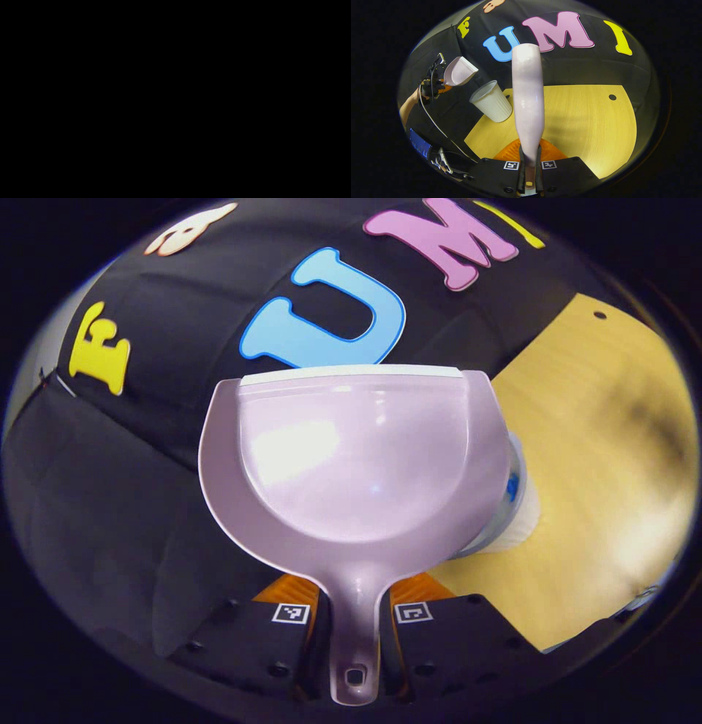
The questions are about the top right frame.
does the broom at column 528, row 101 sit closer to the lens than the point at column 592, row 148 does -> yes
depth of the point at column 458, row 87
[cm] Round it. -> approximately 64 cm
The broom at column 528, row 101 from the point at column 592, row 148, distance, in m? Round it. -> approximately 0.33 m
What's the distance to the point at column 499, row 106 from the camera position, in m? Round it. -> approximately 0.47 m
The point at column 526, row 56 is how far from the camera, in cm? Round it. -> approximately 9 cm
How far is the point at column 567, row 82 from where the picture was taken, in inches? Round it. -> approximately 22 in
